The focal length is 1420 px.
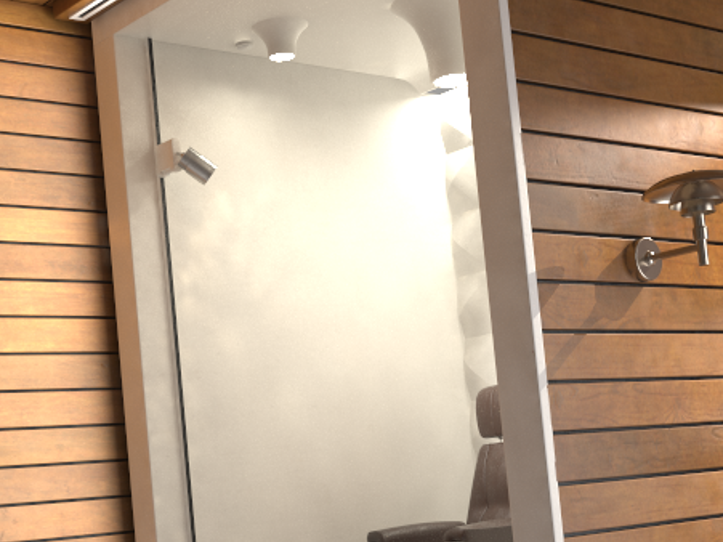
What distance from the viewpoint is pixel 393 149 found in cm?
617

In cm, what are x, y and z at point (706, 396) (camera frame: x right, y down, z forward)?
(100, 37, 418)

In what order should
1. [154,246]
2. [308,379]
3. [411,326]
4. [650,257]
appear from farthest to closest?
[411,326], [308,379], [154,246], [650,257]

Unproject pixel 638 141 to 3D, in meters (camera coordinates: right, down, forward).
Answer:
(0.79, -0.36, 4.17)

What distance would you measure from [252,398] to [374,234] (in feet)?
3.22

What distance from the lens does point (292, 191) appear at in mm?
5751

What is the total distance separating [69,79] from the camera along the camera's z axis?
5363mm

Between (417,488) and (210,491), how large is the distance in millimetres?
1059

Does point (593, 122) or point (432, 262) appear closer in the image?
point (593, 122)

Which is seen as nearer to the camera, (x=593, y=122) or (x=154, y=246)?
(x=593, y=122)

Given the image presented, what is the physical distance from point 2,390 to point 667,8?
2541 mm

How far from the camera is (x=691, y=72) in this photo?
4401mm

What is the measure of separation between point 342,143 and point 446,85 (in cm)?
71

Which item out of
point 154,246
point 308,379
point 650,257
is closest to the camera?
point 650,257

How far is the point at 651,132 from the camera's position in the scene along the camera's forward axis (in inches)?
166

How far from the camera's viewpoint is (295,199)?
5.75 m

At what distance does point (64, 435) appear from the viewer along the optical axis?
199 inches

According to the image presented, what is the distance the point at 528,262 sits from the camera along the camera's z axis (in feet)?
12.3

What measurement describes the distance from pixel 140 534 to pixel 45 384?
0.65 metres

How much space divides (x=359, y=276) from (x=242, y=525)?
3.95 feet

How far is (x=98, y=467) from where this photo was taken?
512 centimetres

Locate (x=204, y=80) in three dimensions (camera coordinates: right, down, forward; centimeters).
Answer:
(-61, -73, 556)

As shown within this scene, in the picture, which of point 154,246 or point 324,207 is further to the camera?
point 324,207
